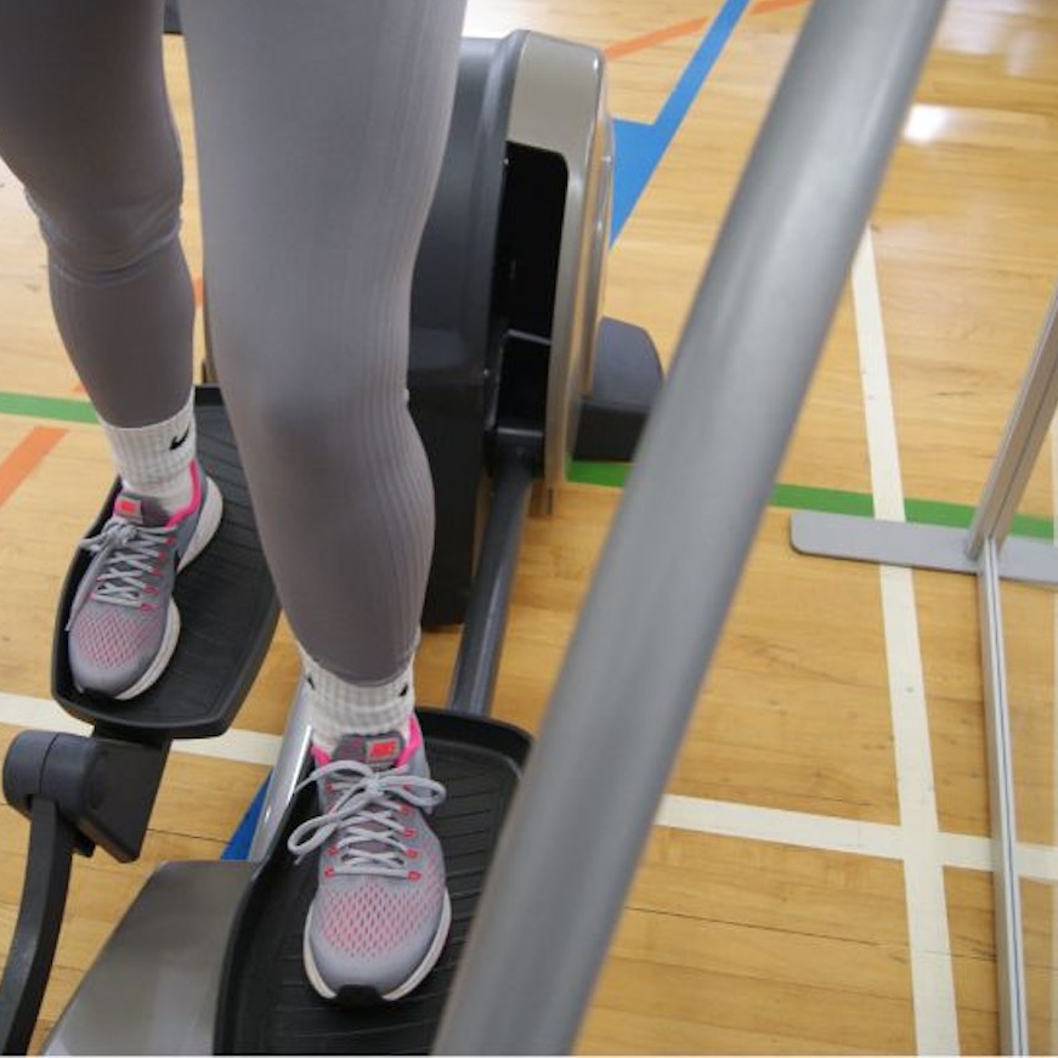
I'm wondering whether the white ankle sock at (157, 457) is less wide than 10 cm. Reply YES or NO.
YES
